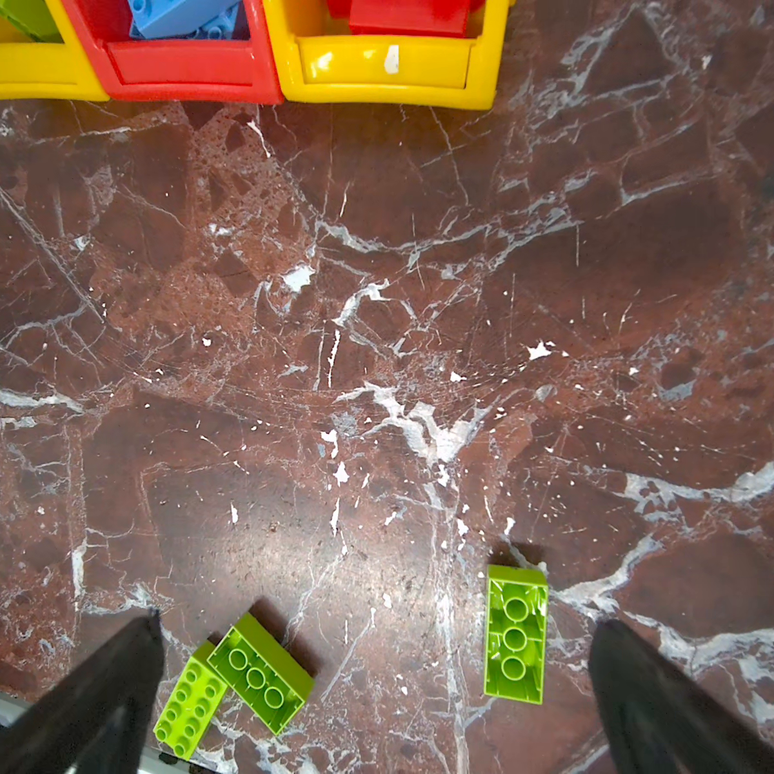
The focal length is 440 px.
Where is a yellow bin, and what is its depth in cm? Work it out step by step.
Pixel: (336, 66)
Endpoints: (273, 54), (501, 54)
Apparent span = 501 - 273 = 228 px
Physical span ≈ 11.9 cm
Distance = focal length · physical span / apparent span = 440 · 11.9 / 228 = 23.0 cm
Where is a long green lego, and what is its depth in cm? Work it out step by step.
Pixel: (198, 691)
Endpoints: (174, 689), (216, 710)
Apparent span = √((216 - 174)² + (710 - 689)²) = 47 px
Physical span ≈ 3.2 cm
Distance = focal length · physical span / apparent span = 440 · 3.2 / 47 = 30.0 cm
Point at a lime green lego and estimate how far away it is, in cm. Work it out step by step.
Pixel: (516, 616)
Endpoints: (485, 633), (546, 636)
Apparent span = √((546 - 485)² + (636 - 633)²) = 61 px
Physical span ≈ 3.4 cm
Distance = focal length · physical span / apparent span = 440 · 3.4 / 61 = 24.5 cm
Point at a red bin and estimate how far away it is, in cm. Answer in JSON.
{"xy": [224, 71], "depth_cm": 25.3}
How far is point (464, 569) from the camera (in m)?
0.272
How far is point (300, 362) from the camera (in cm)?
29.0
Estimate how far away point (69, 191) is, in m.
0.324
